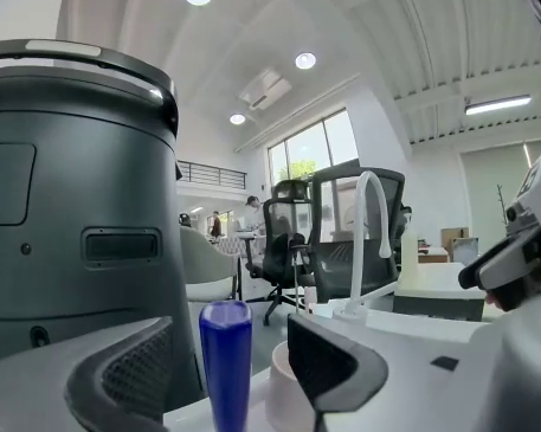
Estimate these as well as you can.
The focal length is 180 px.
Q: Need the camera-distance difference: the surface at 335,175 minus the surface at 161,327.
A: ~70.4 centimeters
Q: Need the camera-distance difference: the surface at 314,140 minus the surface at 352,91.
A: ~120.8 centimeters
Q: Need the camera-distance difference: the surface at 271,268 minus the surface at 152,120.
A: ~109.6 centimeters
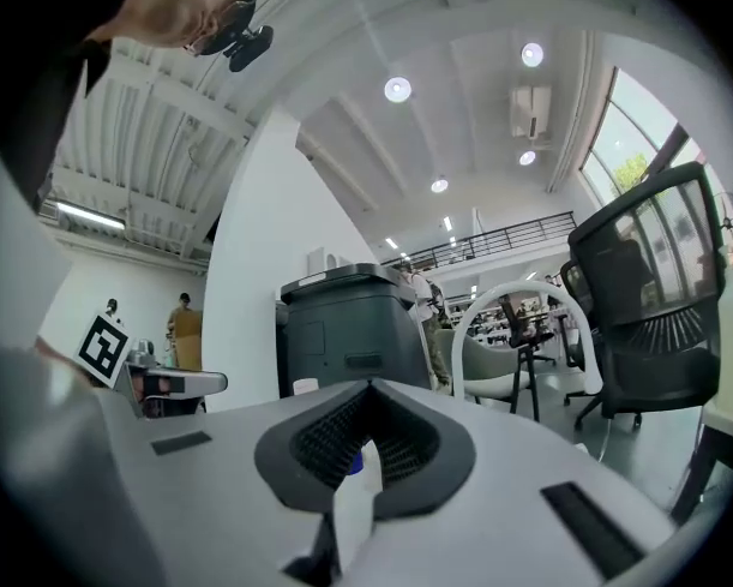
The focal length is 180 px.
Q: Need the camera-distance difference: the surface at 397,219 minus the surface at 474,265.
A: ~100.4 centimeters
